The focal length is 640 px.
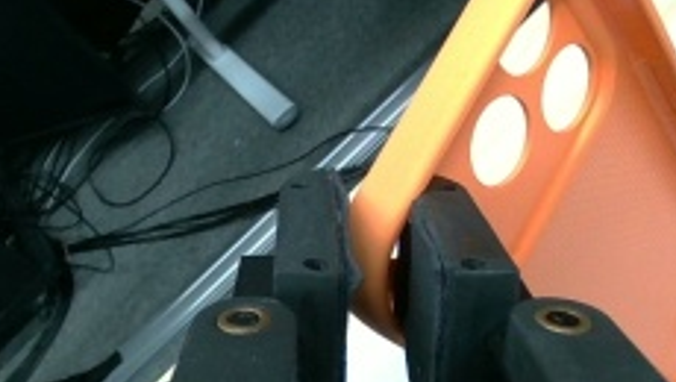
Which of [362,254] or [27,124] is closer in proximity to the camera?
[362,254]

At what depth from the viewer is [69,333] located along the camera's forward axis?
1.41 meters

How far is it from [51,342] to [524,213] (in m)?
1.48

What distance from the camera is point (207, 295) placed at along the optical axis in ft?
4.24

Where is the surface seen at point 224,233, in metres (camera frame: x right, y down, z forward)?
(-0.243, 0.092, 1.365)

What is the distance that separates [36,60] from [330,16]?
713 millimetres

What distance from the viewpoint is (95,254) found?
4.958ft

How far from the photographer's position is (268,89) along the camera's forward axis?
1498mm

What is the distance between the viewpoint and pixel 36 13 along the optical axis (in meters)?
1.41

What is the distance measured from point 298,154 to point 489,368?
4.341ft

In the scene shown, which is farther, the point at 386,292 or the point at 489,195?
the point at 489,195

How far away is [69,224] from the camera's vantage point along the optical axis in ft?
5.31

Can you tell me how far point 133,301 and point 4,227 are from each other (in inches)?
16.34

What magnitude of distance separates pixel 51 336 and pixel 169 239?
0.34 meters

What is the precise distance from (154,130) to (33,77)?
1.017ft

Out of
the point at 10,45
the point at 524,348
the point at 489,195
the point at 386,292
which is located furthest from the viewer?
the point at 10,45

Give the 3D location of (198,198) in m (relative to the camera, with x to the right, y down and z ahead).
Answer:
(-0.319, 0.018, 1.457)

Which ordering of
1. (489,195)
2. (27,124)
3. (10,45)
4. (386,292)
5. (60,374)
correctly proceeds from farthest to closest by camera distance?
(27,124), (10,45), (60,374), (489,195), (386,292)

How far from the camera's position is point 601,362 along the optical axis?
0.07 m

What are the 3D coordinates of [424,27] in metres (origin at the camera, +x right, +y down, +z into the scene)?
(0.191, -0.358, 1.432)

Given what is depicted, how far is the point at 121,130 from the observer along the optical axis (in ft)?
5.69

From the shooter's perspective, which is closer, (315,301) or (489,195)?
(315,301)

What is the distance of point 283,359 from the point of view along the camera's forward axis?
6.7cm
